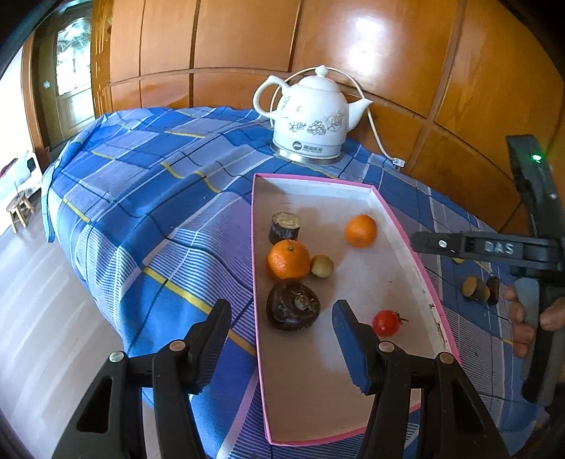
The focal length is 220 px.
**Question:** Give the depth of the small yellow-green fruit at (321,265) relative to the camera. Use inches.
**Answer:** around 8 in

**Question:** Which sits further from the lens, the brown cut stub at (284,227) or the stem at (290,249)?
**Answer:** the brown cut stub

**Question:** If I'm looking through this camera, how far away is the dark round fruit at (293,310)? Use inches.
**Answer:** around 6 in

